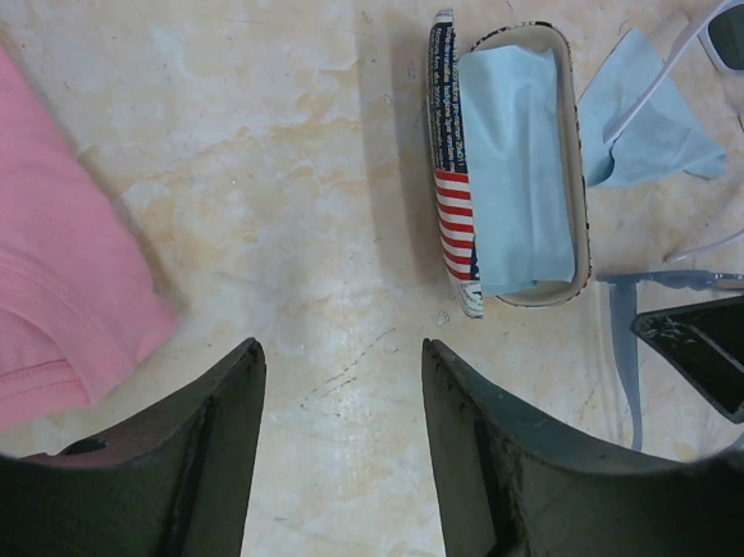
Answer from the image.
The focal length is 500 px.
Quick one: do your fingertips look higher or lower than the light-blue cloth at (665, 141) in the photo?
Lower
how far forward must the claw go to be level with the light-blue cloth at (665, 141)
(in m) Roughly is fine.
0.24 meters
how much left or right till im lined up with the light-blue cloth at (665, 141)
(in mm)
233 millimeters right
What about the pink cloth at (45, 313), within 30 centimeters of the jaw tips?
Yes
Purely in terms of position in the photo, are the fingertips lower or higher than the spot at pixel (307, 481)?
Higher
